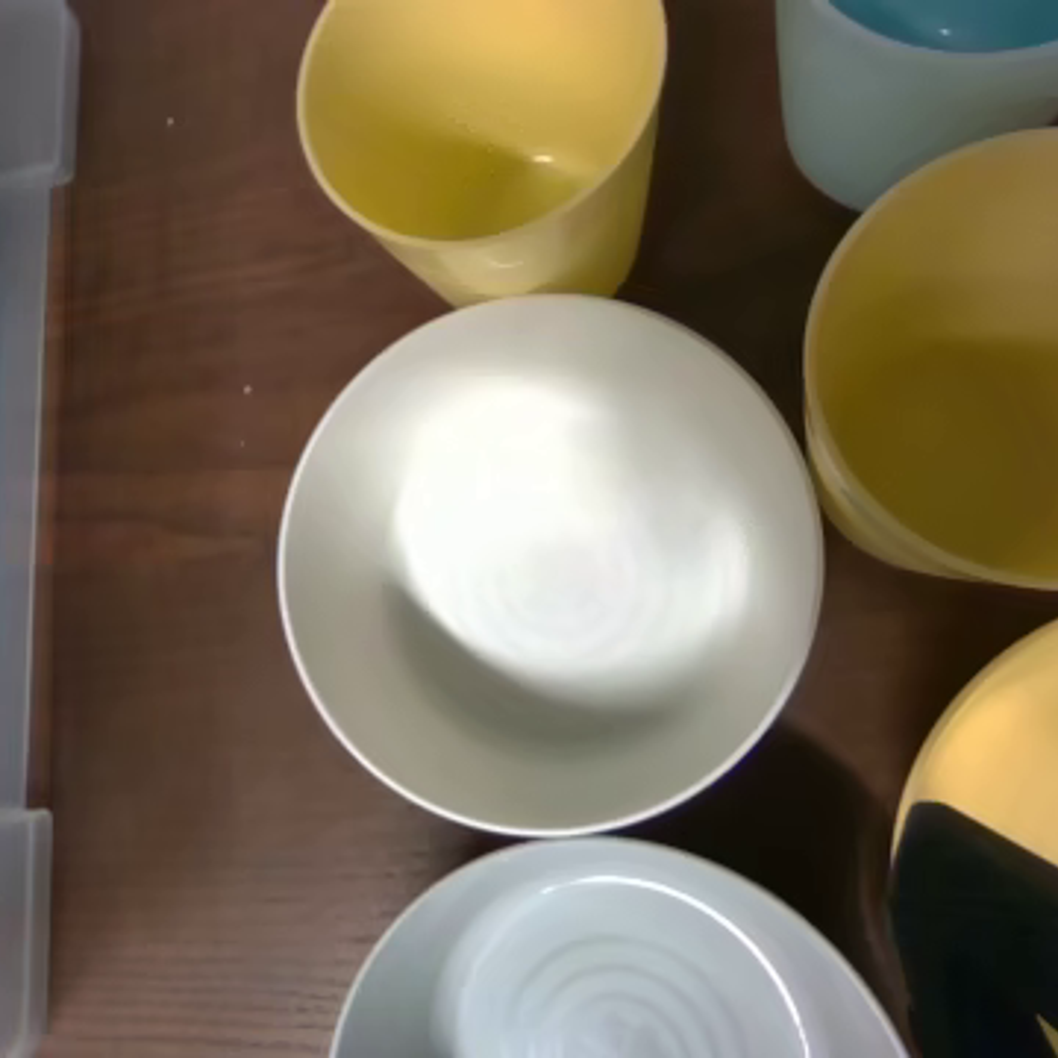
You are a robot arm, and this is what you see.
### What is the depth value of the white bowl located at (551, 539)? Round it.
25 cm

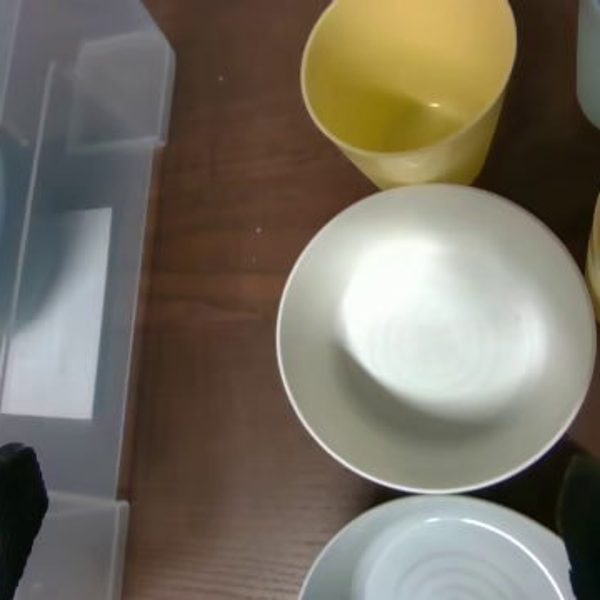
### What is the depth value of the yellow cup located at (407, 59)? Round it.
24 cm

